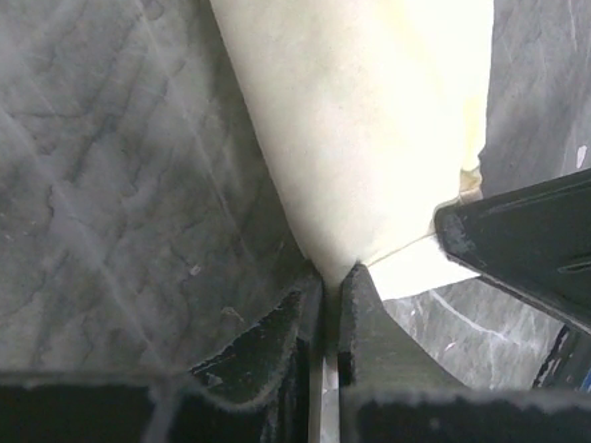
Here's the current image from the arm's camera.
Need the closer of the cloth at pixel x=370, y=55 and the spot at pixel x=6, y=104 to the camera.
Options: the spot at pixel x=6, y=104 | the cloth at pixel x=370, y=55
the spot at pixel x=6, y=104
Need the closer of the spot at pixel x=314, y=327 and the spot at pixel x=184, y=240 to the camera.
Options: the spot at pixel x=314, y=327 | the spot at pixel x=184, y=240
the spot at pixel x=314, y=327
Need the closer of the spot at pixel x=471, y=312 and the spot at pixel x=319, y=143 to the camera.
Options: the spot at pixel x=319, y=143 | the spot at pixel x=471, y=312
the spot at pixel x=319, y=143
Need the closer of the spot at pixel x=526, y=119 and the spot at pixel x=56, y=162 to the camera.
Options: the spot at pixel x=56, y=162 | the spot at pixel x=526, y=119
the spot at pixel x=56, y=162
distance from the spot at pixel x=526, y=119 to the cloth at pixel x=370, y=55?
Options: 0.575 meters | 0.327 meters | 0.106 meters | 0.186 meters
0.106 meters
